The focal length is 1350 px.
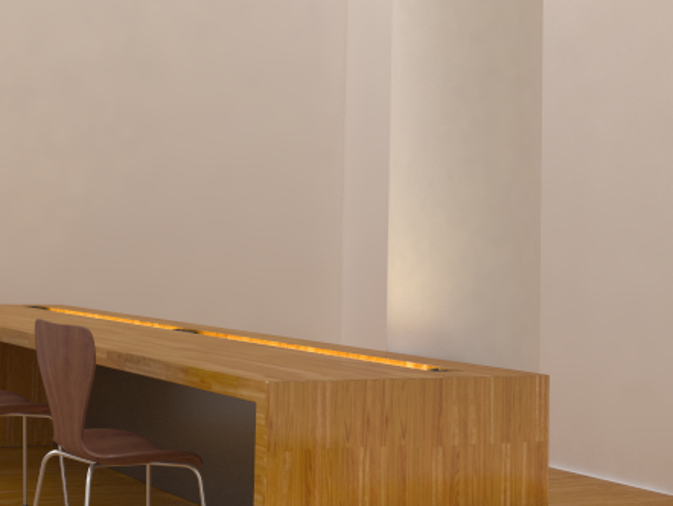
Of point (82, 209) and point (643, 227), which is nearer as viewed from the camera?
point (643, 227)

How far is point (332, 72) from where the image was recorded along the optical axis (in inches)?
285

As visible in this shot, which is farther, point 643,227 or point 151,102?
point 151,102

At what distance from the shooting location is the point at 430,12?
3740 millimetres

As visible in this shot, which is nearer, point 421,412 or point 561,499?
point 421,412

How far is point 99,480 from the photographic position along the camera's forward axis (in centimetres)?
508

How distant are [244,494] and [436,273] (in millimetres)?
1152

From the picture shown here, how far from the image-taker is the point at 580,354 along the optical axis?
575 centimetres

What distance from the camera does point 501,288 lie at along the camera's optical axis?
3.72m

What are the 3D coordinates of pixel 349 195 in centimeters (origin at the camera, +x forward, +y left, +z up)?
(724, -7, 31)

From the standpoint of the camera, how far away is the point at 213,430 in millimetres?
4611

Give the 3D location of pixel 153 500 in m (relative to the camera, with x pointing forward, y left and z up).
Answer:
(4.74, 0.64, -0.86)

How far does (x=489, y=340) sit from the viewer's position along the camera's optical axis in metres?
3.71

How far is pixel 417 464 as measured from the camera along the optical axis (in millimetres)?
3056

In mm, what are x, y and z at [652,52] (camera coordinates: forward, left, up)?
(5421, -1240, 793)

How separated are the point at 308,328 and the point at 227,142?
108 cm

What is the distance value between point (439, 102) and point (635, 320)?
2.09 m

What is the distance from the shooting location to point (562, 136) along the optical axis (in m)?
5.85

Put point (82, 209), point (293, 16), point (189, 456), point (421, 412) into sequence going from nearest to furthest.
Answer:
point (421, 412), point (189, 456), point (82, 209), point (293, 16)

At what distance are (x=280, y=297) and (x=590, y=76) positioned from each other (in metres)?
2.15

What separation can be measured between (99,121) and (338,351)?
3132 millimetres

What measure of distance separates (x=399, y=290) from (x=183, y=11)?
3.36 m

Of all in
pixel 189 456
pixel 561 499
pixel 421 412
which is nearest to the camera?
pixel 421 412
